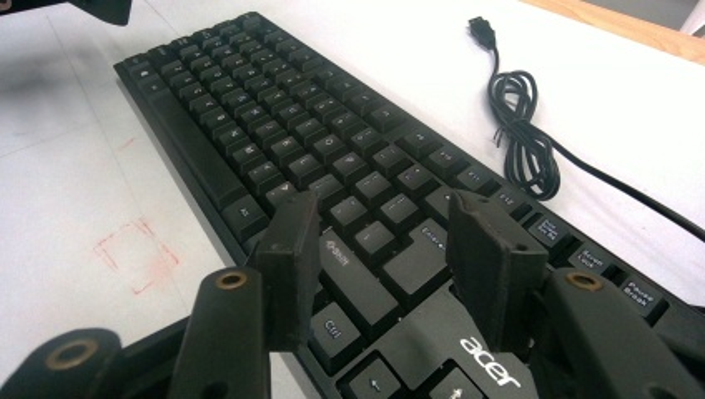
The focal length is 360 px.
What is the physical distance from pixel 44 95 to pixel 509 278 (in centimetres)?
35.2

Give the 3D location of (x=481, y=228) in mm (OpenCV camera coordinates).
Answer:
(29, 7, 82)

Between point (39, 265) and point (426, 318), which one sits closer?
point (426, 318)

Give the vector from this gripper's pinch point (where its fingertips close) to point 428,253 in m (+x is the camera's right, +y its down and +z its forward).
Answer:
(0.023, 0.017, 0.040)

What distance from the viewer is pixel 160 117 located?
0.752 feet

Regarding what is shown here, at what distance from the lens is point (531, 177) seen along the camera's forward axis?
205mm

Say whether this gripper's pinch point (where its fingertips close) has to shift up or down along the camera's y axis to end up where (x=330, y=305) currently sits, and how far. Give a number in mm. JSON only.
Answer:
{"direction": "down", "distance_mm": 35}

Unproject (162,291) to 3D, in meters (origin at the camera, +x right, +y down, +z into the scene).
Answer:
(-0.089, 0.044, 0.170)

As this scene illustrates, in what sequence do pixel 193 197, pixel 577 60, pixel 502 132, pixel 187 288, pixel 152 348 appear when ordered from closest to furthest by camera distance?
1. pixel 152 348
2. pixel 187 288
3. pixel 193 197
4. pixel 502 132
5. pixel 577 60

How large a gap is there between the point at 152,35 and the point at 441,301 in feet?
1.155

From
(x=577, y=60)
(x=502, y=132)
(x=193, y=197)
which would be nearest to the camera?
(x=193, y=197)

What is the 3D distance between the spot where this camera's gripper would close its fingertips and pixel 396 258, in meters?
0.044

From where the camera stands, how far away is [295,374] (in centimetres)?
14.4

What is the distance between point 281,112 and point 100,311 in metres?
0.138

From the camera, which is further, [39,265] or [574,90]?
[574,90]

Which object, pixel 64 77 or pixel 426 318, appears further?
pixel 64 77

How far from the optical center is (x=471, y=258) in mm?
87

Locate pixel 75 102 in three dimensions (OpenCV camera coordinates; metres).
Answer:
(-0.209, -0.073, 0.271)

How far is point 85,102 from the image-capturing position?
0.270 metres

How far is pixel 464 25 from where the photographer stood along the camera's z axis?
33.1 centimetres

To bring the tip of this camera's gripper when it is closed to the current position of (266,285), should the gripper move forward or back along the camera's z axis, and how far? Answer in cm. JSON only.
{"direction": "back", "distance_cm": 4.0}

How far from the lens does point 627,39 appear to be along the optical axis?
1.031 feet

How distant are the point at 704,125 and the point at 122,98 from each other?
410 mm

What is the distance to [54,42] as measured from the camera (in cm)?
33.1

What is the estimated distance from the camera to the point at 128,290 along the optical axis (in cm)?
17.1

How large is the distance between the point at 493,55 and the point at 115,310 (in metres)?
0.311

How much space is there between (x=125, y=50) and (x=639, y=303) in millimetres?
399
